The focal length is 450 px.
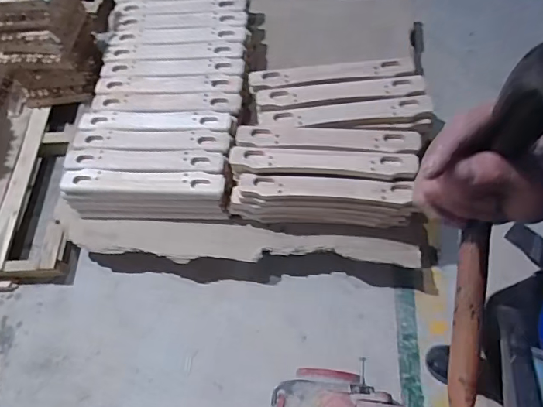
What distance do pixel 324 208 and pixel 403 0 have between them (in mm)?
1066

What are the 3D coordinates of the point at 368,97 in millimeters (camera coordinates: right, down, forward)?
(283, -313, 1331)

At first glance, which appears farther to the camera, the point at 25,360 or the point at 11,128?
the point at 11,128

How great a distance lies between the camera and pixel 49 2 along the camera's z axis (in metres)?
1.325

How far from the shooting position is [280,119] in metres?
1.325

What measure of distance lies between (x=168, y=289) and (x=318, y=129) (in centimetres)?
68.2

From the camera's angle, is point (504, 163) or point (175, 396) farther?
point (175, 396)

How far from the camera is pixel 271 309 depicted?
53.35 inches

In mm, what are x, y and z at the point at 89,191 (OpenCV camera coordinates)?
(-535, -35, 1294)

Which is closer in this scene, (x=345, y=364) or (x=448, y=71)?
(x=345, y=364)

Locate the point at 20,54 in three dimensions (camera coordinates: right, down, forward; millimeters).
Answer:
(-832, -494, 1448)

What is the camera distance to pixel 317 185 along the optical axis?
3.977 ft

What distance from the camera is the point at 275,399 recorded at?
1.049 m

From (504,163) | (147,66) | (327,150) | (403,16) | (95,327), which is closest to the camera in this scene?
(504,163)

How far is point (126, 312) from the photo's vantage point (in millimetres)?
1372

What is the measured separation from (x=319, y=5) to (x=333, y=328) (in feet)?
3.789

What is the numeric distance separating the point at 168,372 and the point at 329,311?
1.654ft

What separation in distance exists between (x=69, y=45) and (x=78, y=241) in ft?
2.136

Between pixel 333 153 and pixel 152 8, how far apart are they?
2.913ft

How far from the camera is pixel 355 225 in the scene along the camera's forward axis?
1310mm

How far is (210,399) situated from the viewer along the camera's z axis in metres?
1.239

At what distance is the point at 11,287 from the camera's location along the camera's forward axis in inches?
56.27

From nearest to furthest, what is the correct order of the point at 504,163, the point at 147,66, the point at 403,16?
the point at 504,163 < the point at 147,66 < the point at 403,16
